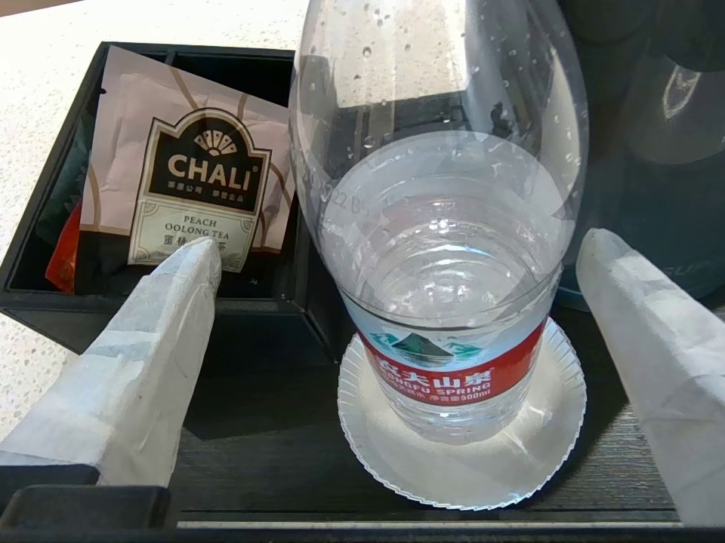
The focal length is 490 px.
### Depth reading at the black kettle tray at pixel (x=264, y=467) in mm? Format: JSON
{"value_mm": 225}

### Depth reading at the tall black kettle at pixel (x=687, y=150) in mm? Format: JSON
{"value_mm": 150}

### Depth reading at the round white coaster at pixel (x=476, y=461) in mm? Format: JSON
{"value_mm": 199}

